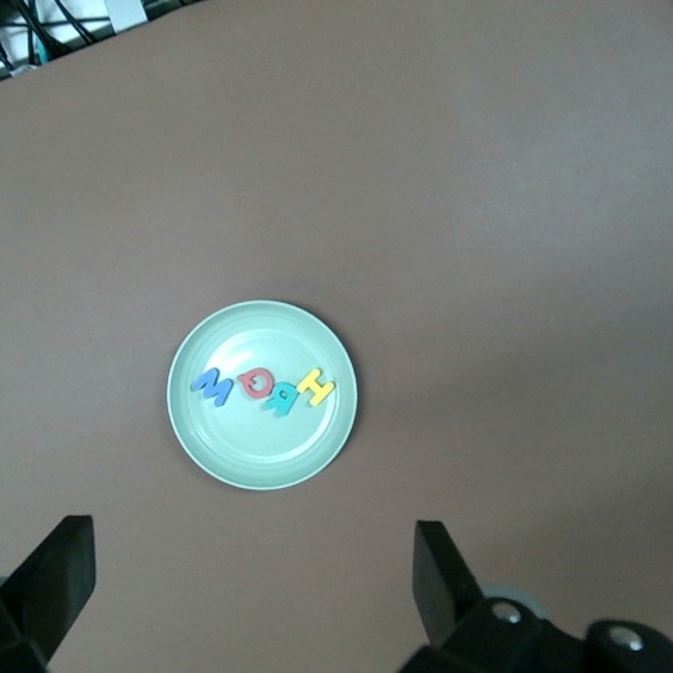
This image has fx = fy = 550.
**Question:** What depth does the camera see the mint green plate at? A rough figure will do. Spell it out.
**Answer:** Five hundred ninety-one millimetres.

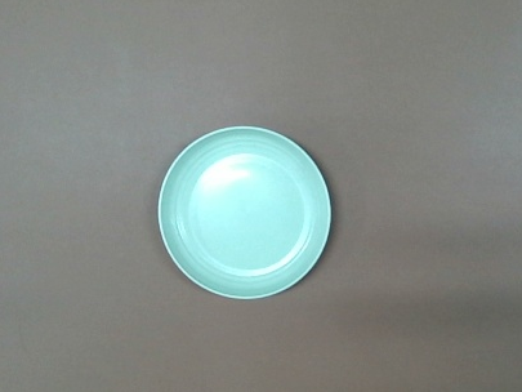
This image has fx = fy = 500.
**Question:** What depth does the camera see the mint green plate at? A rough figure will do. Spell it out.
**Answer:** Five hundred ninety-six millimetres.

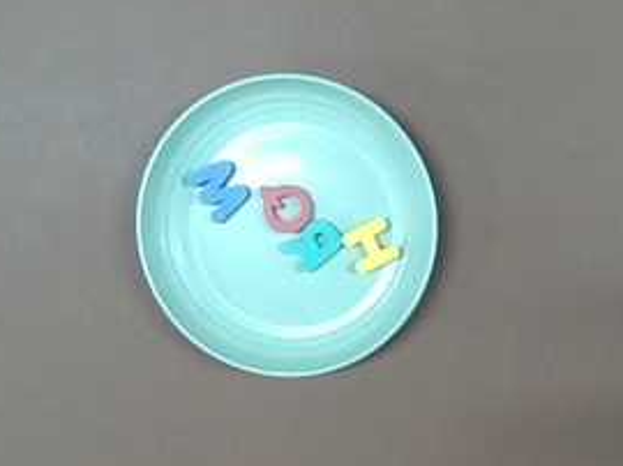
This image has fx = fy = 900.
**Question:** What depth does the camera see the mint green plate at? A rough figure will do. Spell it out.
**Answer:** Six hundred eighteen millimetres.

